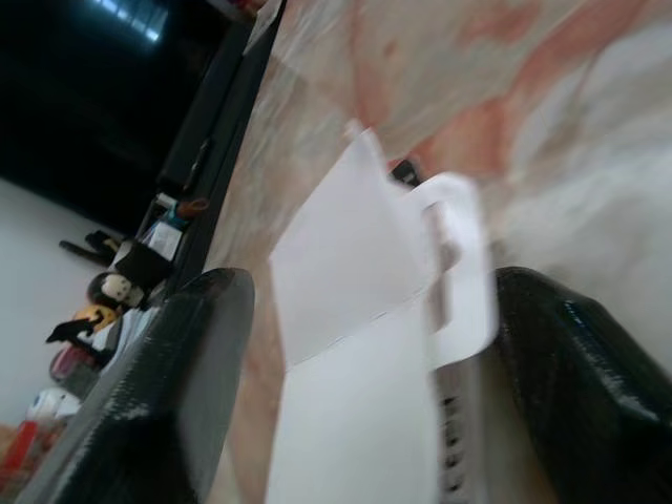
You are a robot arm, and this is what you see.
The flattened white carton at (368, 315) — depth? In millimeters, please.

137mm

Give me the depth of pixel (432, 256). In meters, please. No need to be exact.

0.12m

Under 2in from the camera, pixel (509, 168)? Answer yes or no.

No

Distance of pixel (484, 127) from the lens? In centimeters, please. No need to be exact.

15cm

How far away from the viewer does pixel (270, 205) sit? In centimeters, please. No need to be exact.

29cm

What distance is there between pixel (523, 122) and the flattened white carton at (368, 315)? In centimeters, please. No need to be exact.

8cm

